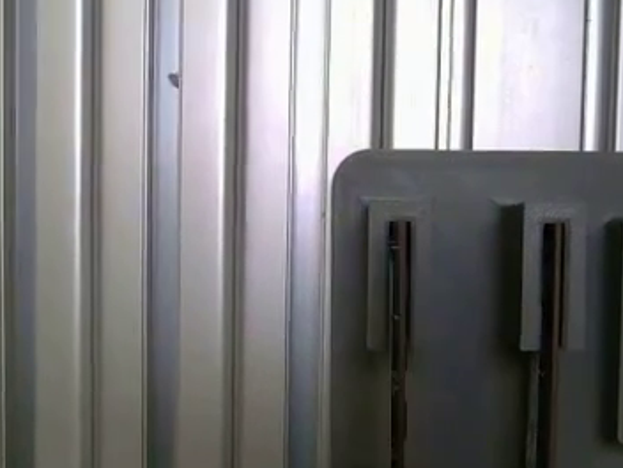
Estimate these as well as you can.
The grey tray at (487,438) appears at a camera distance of 0.180 metres.
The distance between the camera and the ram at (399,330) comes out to 0.172 metres.
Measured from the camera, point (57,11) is 0.198 metres away.
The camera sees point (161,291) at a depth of 0.195 metres.
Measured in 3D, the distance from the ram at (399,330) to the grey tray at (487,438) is 0.040 metres.
